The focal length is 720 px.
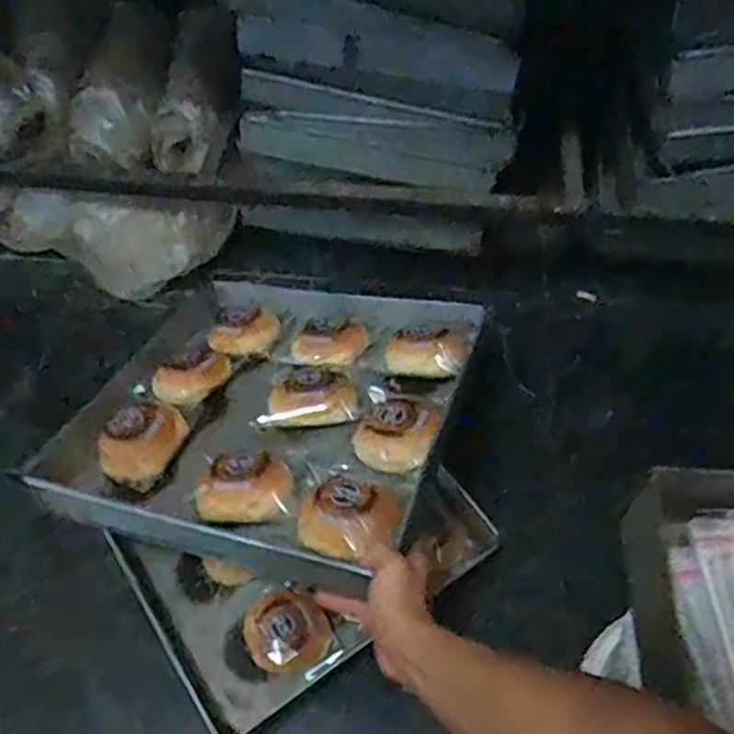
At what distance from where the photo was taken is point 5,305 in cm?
122.2

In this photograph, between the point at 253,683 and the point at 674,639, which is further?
the point at 253,683

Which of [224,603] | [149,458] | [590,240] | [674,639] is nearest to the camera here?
[674,639]

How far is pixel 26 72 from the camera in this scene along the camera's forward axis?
1201 mm

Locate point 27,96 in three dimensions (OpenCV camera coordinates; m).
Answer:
(-0.564, -0.450, 1.198)

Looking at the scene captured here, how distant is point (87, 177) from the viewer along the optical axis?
121.7 cm

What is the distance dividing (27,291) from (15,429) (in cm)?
27.0

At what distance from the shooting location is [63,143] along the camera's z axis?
3.982 feet

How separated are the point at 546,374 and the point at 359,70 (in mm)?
560

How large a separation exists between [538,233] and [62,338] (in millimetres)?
814

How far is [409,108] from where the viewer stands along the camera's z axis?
1121mm

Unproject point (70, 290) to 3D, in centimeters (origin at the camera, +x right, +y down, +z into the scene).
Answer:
(-50.5, -13.1, 122.9)

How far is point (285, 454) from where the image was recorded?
83.8 centimetres

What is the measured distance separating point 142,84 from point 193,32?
0.135m

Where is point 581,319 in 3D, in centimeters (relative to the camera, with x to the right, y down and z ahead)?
(37.2, -8.2, 125.2)

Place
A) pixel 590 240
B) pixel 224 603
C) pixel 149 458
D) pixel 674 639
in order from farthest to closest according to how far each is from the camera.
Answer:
pixel 590 240 > pixel 224 603 > pixel 149 458 > pixel 674 639

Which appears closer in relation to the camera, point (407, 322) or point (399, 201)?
point (407, 322)

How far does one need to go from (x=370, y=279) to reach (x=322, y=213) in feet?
0.892

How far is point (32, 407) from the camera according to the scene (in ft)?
3.661

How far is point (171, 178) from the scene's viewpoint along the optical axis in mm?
1212

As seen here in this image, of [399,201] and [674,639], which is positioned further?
[399,201]

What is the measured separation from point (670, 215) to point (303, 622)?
2.757 feet

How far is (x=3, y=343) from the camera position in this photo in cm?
119.8
